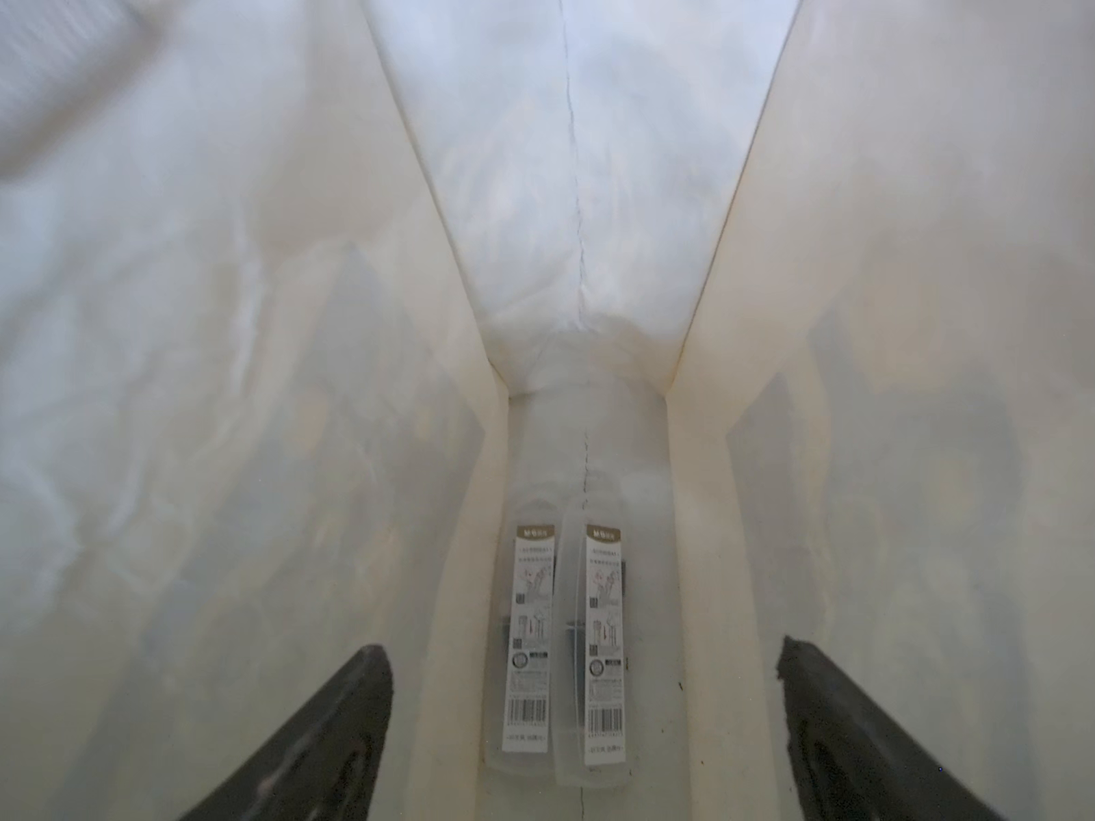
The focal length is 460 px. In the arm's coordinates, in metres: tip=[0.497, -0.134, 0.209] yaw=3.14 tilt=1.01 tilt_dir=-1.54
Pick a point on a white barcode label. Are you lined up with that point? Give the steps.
White barcode label: pixel (532, 551)
Spot straight below the gripper: (603, 690)
Gap right in the image ≈ -0.042 m
Gap up in the image ≈ 0.070 m
Image right, in the arm's axes = (cos(yaw), sin(yaw)) = (cos(3.14), sin(3.14)) = (-1.000, 0.002)
Image up, in the arm's axes = (-sin(yaw), cos(yaw)) = (-0.002, -1.000)
Move = gap right × image right + gap up × image up = -0.042 × (-1.000, 0.002) + 0.070 × (-0.002, -1.000) = (0.042, -0.070) m
Target = tip + move = (0.497, -0.134) + (0.042, -0.070) = (0.539, -0.204) m
Length of the move = √(0.042² + (-0.070)²) = 0.082 m
Lined up (within 0.02 m)? 0.082 ≥ 0.02, so no
